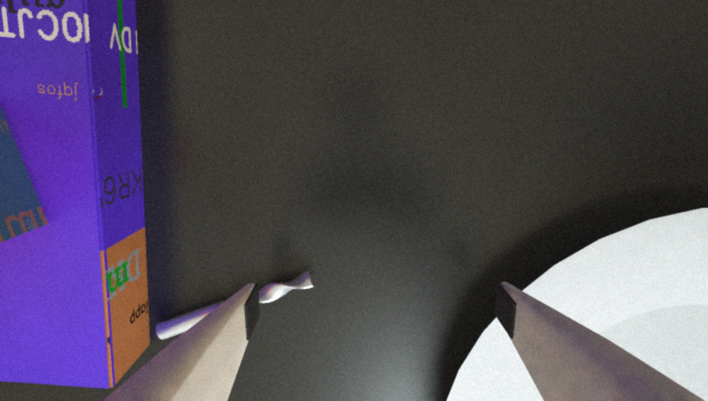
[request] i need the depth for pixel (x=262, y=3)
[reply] 16.6 cm.
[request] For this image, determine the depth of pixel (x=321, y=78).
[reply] 17.3 cm.
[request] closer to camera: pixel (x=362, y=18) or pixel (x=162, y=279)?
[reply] Pixel (x=362, y=18).
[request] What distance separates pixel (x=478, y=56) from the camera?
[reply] 17.0 cm.
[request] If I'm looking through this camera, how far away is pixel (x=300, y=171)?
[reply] 18.2 cm.
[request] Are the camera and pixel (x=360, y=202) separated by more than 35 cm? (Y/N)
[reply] N.
